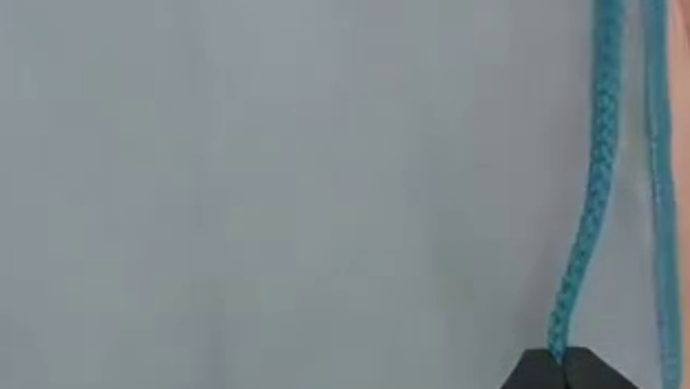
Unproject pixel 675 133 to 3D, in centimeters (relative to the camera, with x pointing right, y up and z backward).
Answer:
(7.9, 1.5, -16.3)

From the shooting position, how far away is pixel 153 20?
0.570 feet

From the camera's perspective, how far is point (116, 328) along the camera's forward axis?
0.166m

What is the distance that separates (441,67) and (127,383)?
3.90 inches

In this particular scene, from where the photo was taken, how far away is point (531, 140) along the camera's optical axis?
16.5 centimetres

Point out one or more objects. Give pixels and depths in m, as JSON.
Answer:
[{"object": "teal hem", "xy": [571, 288], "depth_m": 0.159}]

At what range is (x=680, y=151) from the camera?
162 millimetres

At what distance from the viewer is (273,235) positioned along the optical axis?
16.6 centimetres

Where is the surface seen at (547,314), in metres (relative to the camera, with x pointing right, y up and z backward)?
(0.046, -0.028, -0.159)

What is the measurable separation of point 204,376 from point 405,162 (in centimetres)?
6.5

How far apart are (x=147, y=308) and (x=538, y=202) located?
9.0 centimetres

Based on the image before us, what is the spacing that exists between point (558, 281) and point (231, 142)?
81 mm

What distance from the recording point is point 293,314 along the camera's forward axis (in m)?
0.163

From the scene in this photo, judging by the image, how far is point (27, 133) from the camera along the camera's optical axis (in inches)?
6.79

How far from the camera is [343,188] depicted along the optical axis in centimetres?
16.6
